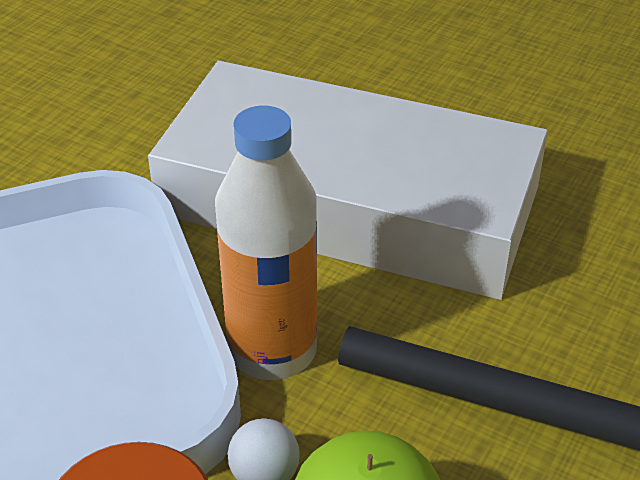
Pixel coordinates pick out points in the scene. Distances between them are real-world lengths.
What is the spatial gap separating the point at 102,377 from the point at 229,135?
0.632 feet

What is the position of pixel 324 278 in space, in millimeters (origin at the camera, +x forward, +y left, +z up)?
(741, -3, -26)

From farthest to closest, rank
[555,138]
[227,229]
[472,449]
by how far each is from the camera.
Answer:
[555,138] → [472,449] → [227,229]

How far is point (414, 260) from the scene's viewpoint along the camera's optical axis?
729 millimetres

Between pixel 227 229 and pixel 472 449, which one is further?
pixel 472 449

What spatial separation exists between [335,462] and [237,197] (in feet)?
0.49

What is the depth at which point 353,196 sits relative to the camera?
0.72 m

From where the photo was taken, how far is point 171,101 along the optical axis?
2.897 ft

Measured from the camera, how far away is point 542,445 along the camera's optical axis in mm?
643

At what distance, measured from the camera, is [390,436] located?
0.57m

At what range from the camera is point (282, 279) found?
61.9cm

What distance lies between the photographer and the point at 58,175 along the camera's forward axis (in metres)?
0.82

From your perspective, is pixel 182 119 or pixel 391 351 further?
pixel 182 119

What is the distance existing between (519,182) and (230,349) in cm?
21.9

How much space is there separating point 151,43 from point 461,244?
14.72 inches

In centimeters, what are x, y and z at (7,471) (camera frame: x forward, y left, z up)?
(62.7, 17.7, -13.1)

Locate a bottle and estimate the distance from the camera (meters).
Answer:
(268, 249), 0.601 meters

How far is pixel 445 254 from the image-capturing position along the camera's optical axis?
0.72 meters

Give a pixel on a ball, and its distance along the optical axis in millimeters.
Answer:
(263,451), 595 millimeters
